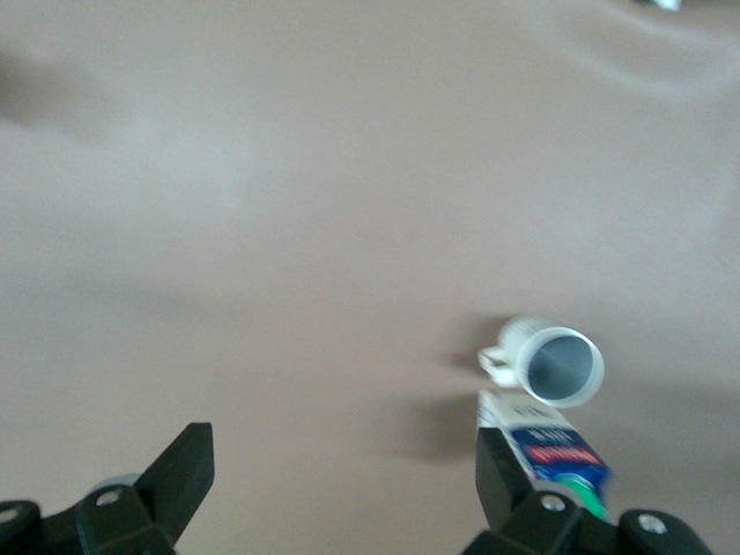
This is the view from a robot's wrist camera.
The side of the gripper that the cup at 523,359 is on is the right.
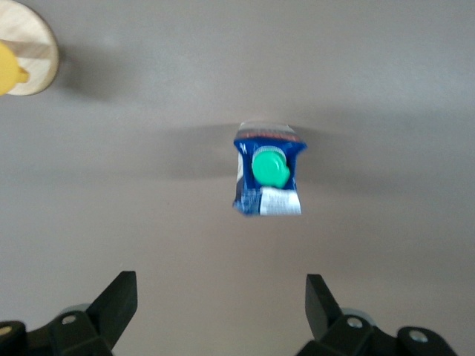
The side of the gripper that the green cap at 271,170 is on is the right.
